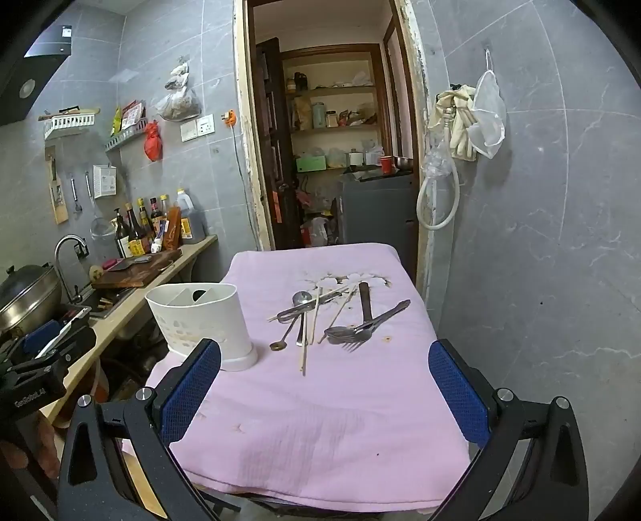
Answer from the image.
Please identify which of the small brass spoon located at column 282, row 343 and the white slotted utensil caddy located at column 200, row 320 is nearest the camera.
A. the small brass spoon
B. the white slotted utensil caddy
B. the white slotted utensil caddy
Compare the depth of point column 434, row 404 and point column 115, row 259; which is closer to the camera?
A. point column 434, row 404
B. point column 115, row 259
A. point column 434, row 404
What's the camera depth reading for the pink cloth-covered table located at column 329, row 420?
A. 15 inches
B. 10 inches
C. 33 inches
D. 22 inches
B. 10 inches
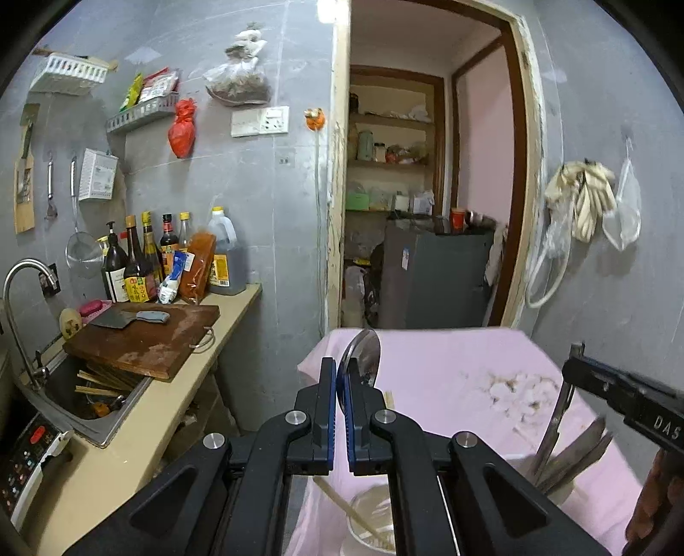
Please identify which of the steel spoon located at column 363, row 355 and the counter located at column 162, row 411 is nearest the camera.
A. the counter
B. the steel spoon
B. the steel spoon
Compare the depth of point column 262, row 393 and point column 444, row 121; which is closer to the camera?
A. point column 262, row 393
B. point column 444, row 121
A. point column 262, row 393
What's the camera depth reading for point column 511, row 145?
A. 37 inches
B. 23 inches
A. 37 inches
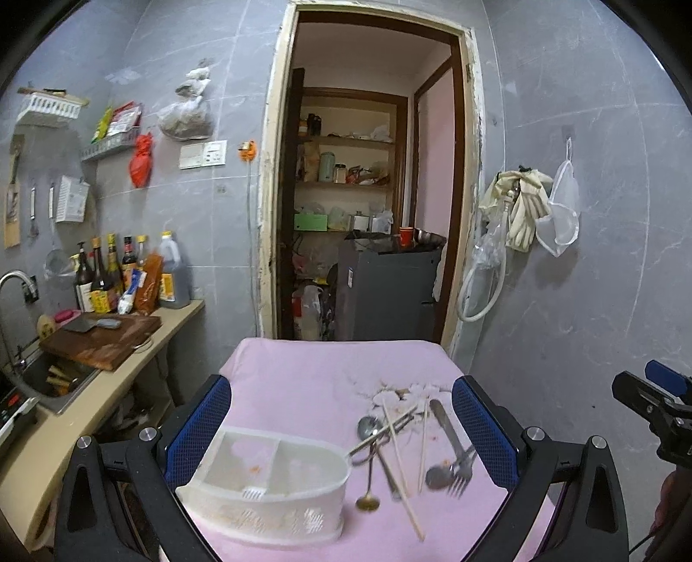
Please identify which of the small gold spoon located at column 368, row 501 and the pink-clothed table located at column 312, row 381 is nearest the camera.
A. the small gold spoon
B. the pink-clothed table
A. the small gold spoon
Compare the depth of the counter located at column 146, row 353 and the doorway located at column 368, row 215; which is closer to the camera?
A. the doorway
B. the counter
B. the counter
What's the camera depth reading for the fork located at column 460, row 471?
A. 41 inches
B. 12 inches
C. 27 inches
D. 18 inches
B. 12 inches
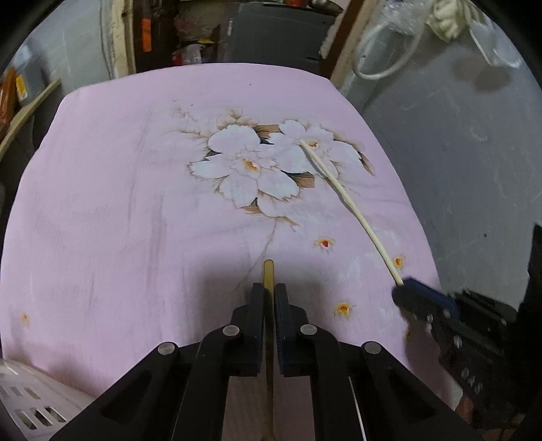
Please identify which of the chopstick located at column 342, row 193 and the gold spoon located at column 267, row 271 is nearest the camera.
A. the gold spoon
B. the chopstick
A. the gold spoon
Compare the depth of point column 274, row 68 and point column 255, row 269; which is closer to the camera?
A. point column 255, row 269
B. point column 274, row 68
A. point column 255, row 269
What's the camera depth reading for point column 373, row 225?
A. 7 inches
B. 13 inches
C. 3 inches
A. 7 inches
